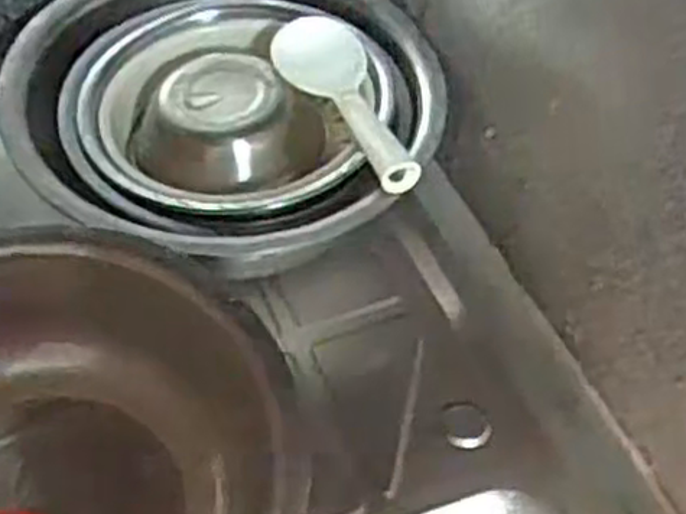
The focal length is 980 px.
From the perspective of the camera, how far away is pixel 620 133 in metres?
0.609

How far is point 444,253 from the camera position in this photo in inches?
31.94

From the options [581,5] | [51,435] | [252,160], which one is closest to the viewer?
[581,5]

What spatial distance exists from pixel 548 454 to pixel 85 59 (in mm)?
469

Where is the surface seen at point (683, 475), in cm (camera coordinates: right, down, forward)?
(22.4, 14.4, 64.7)

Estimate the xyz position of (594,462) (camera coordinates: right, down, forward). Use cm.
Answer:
(17.7, 14.6, 69.1)

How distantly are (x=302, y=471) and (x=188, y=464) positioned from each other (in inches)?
4.46

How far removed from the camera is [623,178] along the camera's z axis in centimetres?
61.8

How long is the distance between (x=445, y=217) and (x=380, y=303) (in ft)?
0.359

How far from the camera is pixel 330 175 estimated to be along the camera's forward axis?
716mm

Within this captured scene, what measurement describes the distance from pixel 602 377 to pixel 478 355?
0.095 meters

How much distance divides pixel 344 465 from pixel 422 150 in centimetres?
24.0

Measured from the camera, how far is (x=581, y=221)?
0.673 metres

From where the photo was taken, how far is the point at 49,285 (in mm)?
638

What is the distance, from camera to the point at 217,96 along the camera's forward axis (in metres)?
0.765

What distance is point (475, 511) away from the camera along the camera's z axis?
656mm

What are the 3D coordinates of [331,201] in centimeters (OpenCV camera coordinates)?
(-0.9, -4.1, 72.5)

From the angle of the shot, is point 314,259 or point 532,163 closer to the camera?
point 532,163

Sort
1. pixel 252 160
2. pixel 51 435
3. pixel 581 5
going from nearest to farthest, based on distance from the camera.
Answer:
1. pixel 581 5
2. pixel 51 435
3. pixel 252 160

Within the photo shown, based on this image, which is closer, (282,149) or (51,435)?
(51,435)

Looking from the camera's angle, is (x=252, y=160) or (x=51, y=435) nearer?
(x=51, y=435)

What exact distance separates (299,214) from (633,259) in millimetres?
236

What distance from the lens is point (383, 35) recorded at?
2.705 feet
